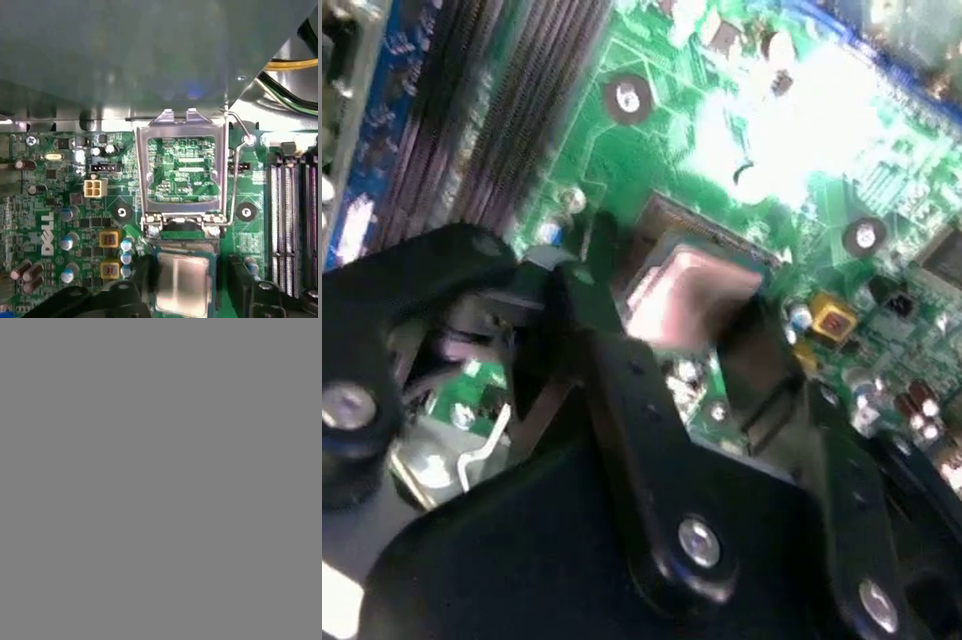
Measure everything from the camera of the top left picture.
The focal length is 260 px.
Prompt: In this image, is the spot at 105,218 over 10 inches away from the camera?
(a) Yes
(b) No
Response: (b)

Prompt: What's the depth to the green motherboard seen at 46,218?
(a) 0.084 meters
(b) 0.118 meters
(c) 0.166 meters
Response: (c)

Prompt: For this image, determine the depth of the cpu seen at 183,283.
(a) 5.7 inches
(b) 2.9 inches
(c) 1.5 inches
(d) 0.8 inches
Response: (a)

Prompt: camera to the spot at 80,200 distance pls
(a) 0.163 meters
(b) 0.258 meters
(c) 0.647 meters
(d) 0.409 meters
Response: (a)

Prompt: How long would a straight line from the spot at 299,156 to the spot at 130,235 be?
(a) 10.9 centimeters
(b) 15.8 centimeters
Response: (a)

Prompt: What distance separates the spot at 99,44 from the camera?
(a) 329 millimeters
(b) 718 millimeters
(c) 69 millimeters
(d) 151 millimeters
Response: (c)

